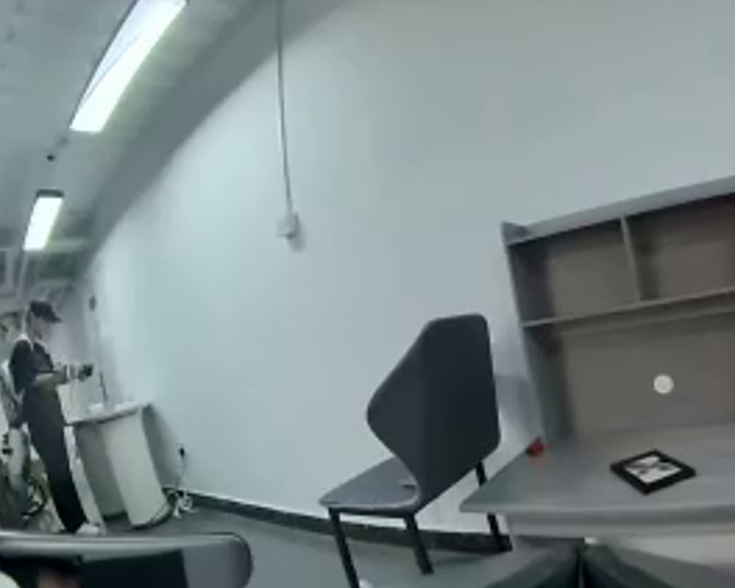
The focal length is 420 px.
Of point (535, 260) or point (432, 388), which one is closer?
point (432, 388)

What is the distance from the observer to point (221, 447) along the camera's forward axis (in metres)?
2.597

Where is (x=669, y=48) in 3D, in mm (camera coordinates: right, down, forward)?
(687, -676, 819)

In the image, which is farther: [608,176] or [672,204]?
[608,176]

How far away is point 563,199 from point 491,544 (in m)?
1.159

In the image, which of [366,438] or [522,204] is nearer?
[522,204]

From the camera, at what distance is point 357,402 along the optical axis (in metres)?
1.669

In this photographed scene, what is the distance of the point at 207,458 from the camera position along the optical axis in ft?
9.117

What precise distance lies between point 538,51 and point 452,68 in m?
0.301

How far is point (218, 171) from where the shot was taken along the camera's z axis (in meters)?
2.393

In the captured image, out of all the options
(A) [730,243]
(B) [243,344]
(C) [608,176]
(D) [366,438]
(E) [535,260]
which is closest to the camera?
(A) [730,243]

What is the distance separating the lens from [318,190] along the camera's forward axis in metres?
1.776

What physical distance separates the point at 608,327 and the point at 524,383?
0.311 metres

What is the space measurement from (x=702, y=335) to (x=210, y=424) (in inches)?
104.65

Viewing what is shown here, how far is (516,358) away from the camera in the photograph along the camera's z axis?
1.164m

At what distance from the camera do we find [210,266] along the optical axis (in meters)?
2.472

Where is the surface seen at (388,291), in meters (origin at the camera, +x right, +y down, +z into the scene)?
(0.070, -0.010, 1.516)

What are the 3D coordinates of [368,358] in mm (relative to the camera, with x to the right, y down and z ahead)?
(0, 231, 1606)

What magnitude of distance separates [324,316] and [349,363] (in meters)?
0.218

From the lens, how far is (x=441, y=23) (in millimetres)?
1348

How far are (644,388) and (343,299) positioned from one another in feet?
3.706

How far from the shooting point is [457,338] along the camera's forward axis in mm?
1005

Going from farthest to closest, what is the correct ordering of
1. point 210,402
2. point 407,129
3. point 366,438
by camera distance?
1. point 210,402
2. point 366,438
3. point 407,129
